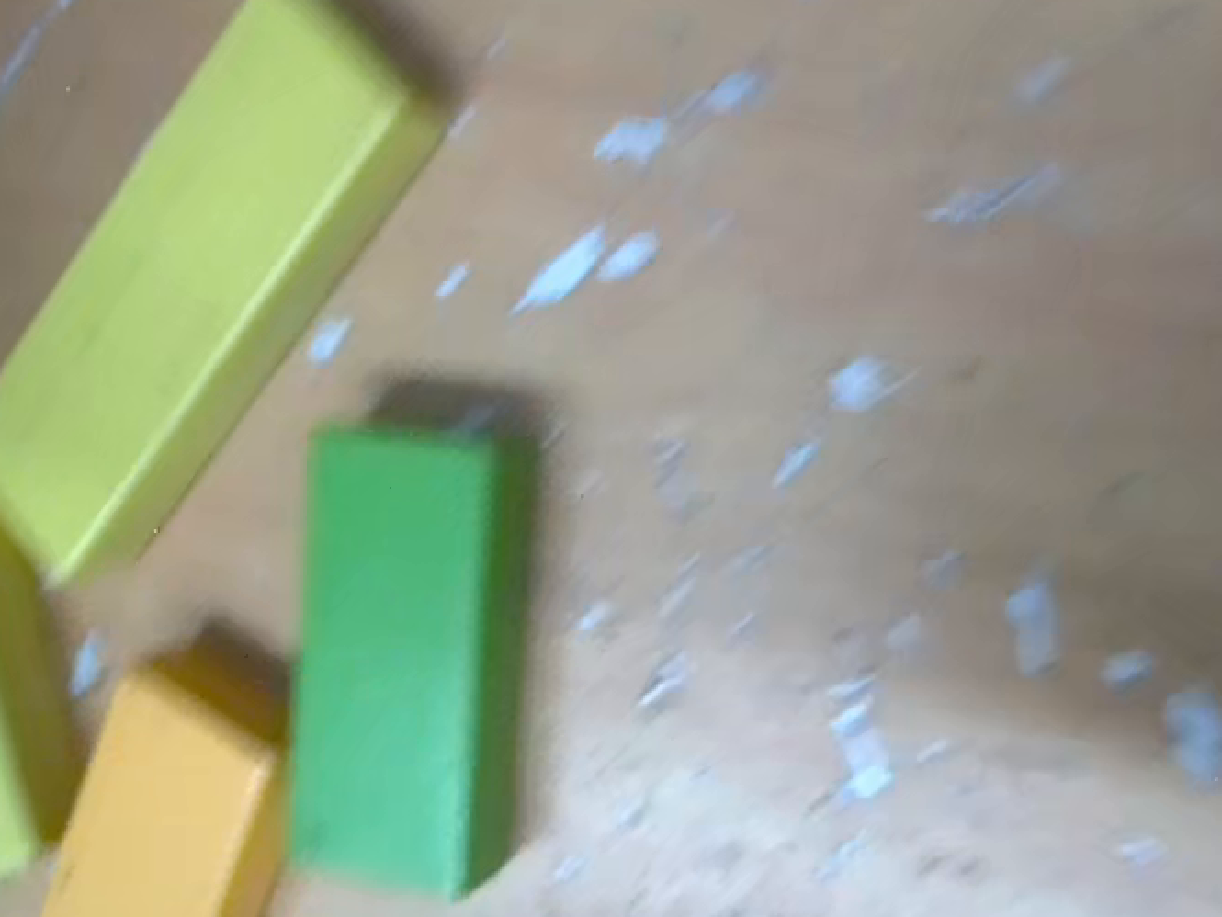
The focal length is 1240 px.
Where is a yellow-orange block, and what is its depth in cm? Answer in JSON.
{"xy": [171, 859], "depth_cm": 18.5}
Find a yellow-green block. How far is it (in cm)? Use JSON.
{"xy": [293, 140], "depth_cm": 17.3}
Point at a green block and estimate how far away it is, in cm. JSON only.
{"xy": [416, 561], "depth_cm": 16.9}
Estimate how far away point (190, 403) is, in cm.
18.3
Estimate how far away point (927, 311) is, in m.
0.165
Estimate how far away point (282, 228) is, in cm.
17.5
